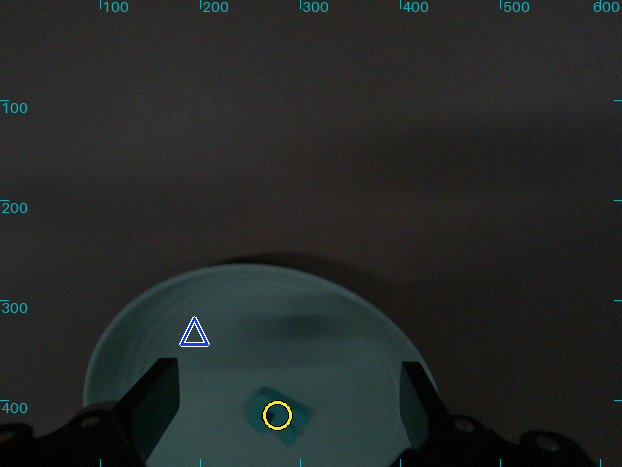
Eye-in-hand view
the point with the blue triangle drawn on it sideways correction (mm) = left: 59
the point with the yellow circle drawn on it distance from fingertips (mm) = 68
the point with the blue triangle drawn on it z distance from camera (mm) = 218
